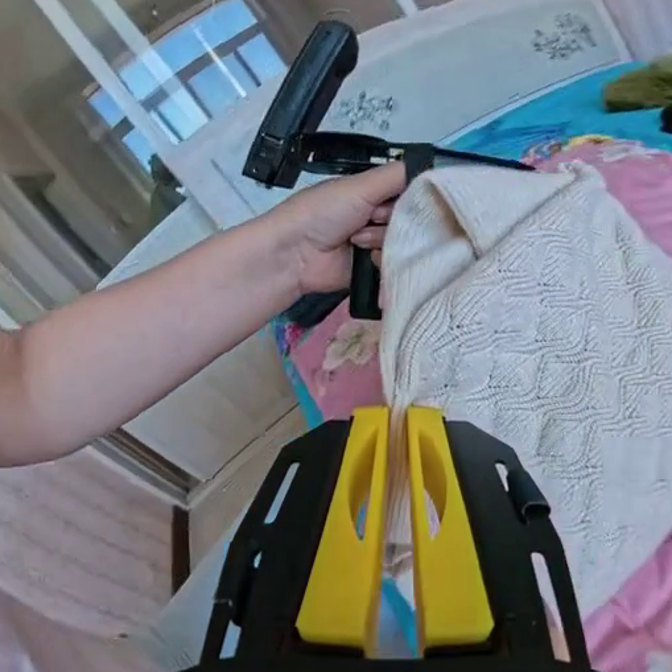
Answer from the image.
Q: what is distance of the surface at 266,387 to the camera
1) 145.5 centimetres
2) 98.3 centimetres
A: 1)
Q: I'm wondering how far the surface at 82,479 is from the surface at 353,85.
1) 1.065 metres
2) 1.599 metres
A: 2)
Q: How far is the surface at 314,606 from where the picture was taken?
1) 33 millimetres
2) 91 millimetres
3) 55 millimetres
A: 3)
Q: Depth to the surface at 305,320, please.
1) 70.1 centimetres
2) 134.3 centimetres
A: 1)
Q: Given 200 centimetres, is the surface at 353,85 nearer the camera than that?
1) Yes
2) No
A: 1)
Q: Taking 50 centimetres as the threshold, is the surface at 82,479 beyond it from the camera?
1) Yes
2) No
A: 1)
